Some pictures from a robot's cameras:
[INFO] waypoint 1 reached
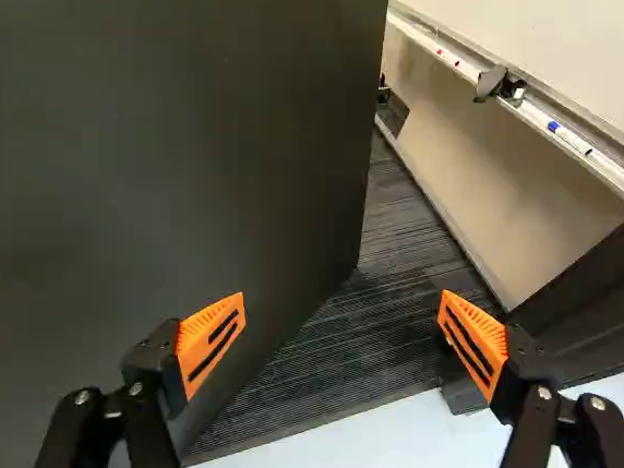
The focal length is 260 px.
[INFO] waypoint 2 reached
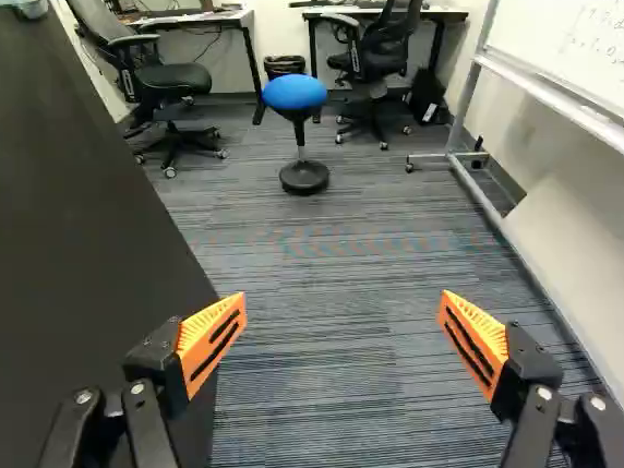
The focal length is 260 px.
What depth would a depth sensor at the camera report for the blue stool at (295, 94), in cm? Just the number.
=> 124.4
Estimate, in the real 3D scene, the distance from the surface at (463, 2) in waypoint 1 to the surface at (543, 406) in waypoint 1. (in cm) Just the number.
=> 115.0
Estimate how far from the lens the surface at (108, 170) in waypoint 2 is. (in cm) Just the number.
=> 56.0
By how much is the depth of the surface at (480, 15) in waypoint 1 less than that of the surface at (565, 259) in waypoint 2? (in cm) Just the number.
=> 19.6
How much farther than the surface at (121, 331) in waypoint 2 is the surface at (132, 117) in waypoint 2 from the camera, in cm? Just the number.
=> 208.2
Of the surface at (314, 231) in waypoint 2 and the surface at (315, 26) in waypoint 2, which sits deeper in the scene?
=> surface at (315, 26) in waypoint 2
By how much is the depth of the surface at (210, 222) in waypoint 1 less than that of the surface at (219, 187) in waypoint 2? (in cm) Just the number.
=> 132.2
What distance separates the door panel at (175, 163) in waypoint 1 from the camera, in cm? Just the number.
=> 35.5
